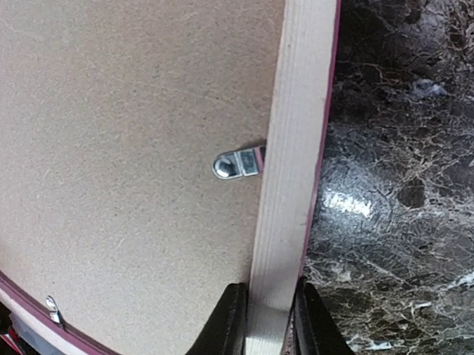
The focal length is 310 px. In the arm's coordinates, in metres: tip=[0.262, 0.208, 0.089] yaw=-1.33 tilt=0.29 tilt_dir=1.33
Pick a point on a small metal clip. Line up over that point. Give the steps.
Small metal clip: pixel (239, 163)
Going straight down, the gripper lands at: (269, 296)
Gap right in the image ≈ -0.019 m
Gap up in the image ≈ 0.035 m
Image right, in the arm's axes = (cos(yaw), sin(yaw)) = (cos(-1.33), sin(-1.33)) = (0.238, -0.971)
Image up, in the arm's axes = (-sin(yaw), cos(yaw)) = (0.971, 0.238)
Move = gap right · image right + gap up · image up = -0.019 · (0.238, -0.971) + 0.035 · (0.971, 0.238) = (0.029, 0.027) m
Goal = tip + move = (0.262, 0.208) + (0.029, 0.027) = (0.291, 0.235) m
Distance to move = √(0.029² + 0.027²) = 0.040 m
Lined up to begin with (within 0.02 m)? 0.040 ≥ 0.02, so no
